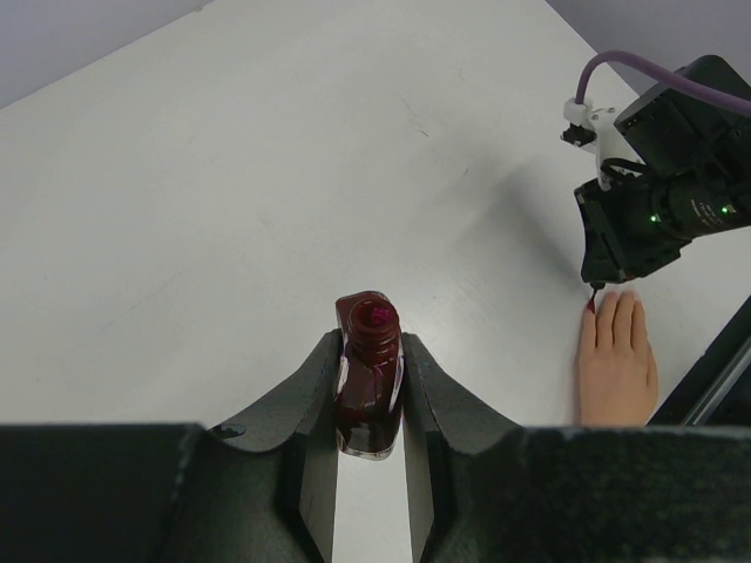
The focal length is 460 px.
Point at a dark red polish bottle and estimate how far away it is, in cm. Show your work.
Location: (371, 366)
Endpoints: (368, 457), (370, 291)
Size in pixels = √((370 − 368)² + (457 − 291)²) = 166 px
True size ≈ 4.5 cm
Distance = focal length × true size / size in pixels = 460 × 4.5 / 166 = 12.5 cm
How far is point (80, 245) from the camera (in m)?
0.449
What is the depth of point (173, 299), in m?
0.451
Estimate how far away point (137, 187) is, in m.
0.473
